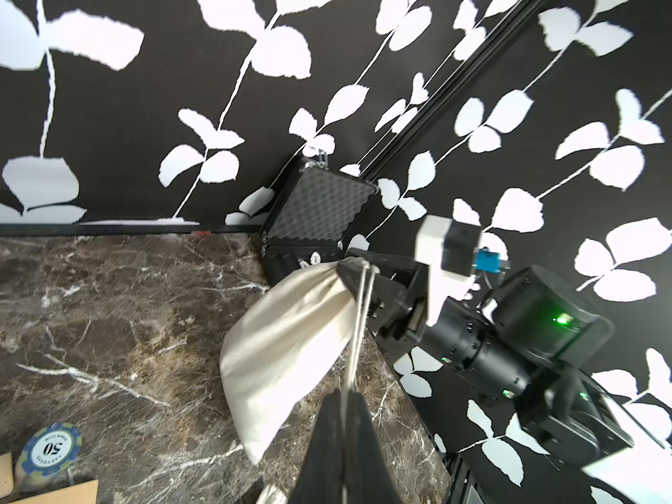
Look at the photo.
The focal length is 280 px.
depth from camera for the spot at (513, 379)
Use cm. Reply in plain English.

About 25.9 cm.

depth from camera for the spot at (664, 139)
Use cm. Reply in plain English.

About 50.3 cm.

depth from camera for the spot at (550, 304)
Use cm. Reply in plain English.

About 22.1 cm.

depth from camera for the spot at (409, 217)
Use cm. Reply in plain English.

About 80.7 cm.

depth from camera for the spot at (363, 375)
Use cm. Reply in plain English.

About 69.1 cm.

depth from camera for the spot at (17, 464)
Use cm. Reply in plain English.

About 26.4 cm.

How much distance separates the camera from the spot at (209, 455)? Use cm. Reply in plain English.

The depth is 40.4 cm.

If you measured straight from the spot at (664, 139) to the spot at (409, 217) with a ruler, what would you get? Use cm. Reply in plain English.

It comes to 51.3 cm.

